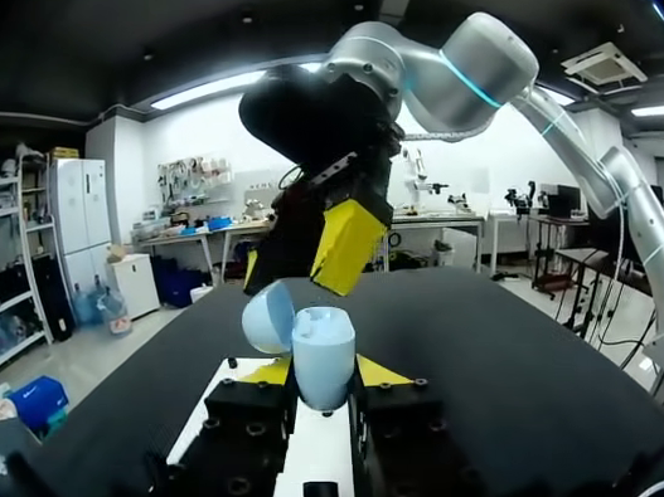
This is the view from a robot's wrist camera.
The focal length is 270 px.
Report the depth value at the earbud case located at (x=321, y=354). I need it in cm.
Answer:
8.9 cm
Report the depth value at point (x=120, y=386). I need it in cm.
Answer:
23.3 cm
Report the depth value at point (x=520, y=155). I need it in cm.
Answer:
280.4 cm
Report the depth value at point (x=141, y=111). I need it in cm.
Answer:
277.2 cm
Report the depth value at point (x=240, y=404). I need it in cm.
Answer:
6.8 cm
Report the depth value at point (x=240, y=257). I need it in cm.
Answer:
274.3 cm
